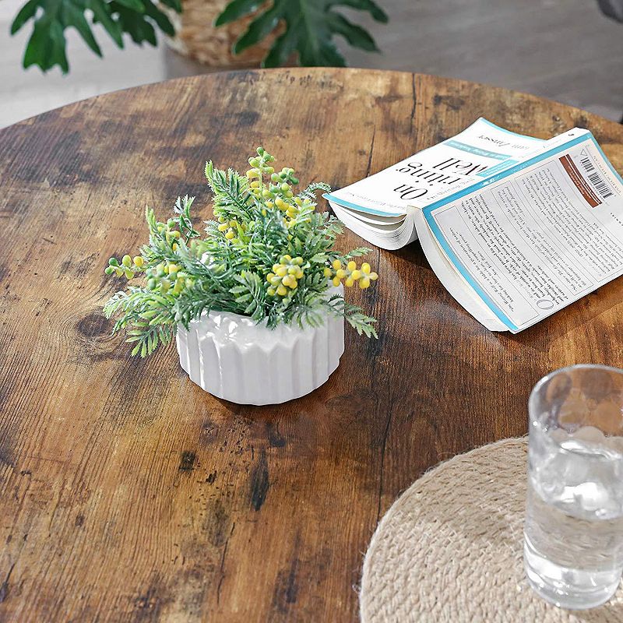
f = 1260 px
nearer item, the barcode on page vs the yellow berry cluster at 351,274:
The yellow berry cluster.
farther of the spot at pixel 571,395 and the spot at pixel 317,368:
The spot at pixel 317,368.
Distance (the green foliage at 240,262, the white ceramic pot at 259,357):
67 mm.
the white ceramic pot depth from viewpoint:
866 mm.
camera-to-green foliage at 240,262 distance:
859 mm.
